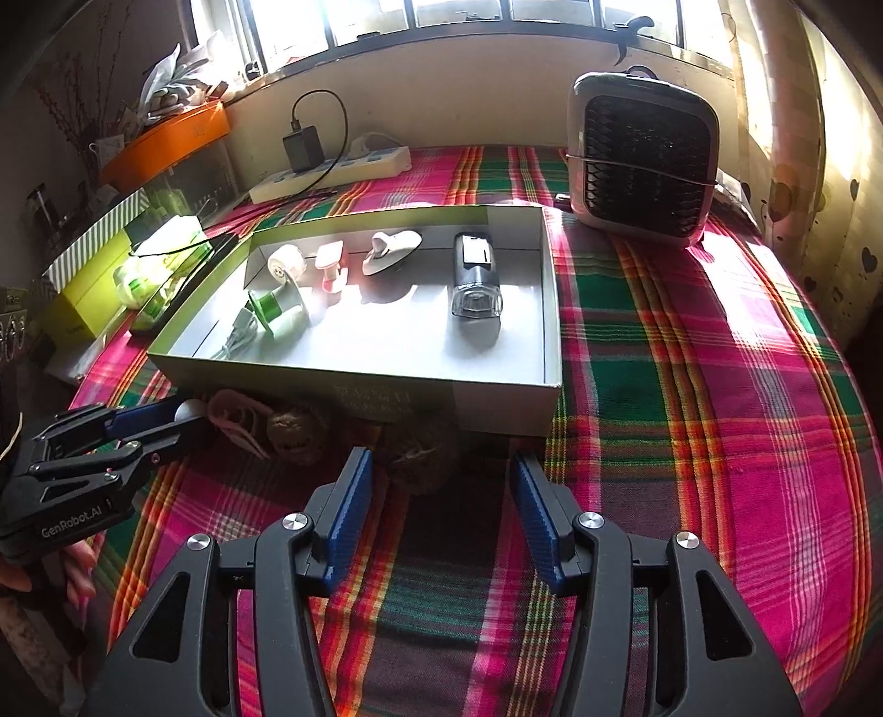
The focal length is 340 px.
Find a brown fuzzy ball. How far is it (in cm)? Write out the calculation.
Location: (420, 458)
Opposite edges: (383, 467), (460, 442)
Size in pixels = √((460 - 383)² + (467 - 442)²) = 81 px
Physical size ≈ 3.0 cm
Distance = focal length × physical size / size in pixels = 340 × 3.0 / 81 = 12.6 cm
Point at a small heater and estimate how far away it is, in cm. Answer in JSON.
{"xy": [643, 160], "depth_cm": 17.1}
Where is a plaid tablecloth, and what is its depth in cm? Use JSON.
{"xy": [690, 342], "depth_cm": 15.7}
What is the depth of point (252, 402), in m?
0.150
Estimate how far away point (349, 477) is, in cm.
9.7
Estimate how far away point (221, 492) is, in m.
0.137
